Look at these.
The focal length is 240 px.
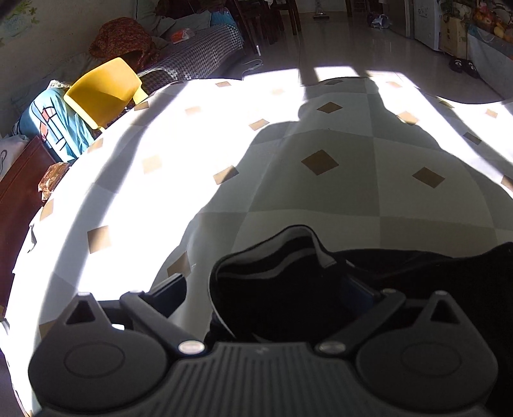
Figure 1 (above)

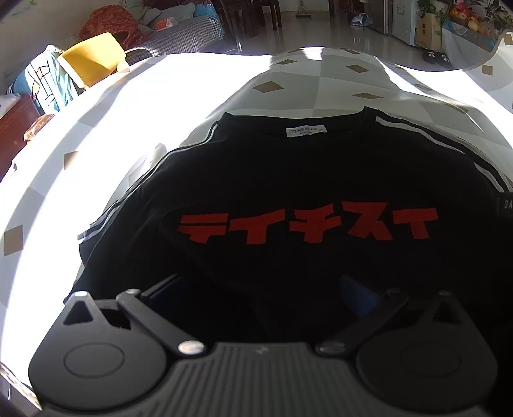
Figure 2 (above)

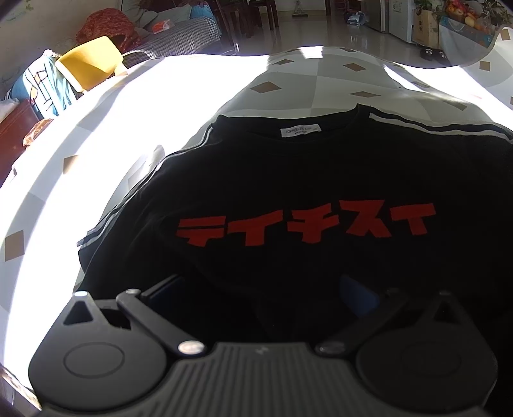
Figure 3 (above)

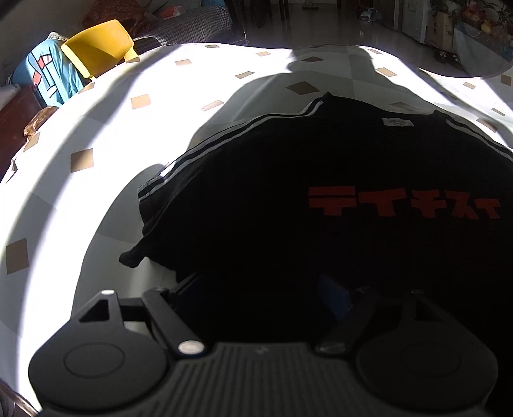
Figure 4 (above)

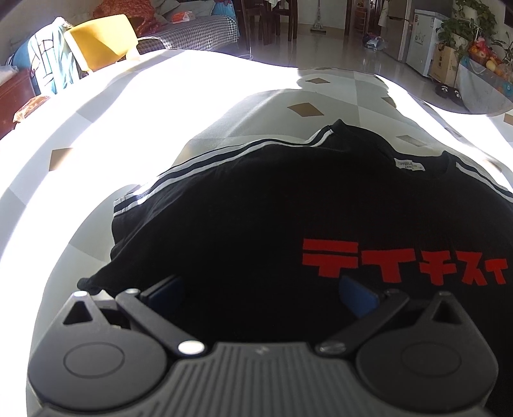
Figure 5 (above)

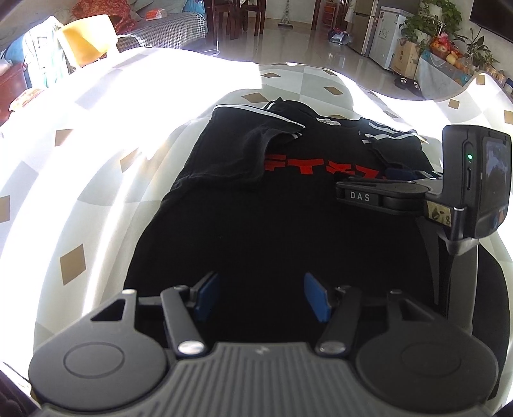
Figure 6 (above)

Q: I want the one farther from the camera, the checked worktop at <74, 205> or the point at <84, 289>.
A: the checked worktop at <74, 205>
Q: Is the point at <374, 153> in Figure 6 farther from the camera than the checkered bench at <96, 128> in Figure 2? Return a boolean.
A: false
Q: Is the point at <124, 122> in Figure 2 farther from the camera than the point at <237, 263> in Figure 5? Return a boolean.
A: true
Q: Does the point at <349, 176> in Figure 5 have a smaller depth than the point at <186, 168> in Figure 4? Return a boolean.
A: true
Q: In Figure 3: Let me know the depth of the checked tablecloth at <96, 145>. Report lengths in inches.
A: 13.9 inches
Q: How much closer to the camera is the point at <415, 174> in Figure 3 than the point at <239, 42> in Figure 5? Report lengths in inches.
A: 54.6 inches
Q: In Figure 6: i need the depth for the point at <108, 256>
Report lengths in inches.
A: 8.9 inches
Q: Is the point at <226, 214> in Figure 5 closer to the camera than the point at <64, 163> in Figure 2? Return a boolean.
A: true
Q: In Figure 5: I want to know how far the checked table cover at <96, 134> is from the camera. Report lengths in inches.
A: 11.7 inches
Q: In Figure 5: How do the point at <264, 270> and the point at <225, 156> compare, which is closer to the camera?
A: the point at <264, 270>
